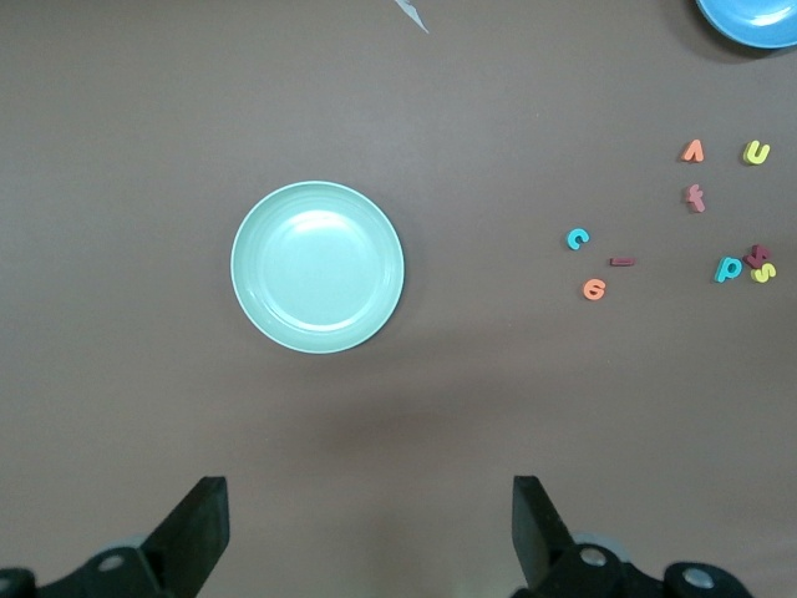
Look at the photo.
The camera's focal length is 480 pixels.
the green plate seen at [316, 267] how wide Best guess: 0.197 m.
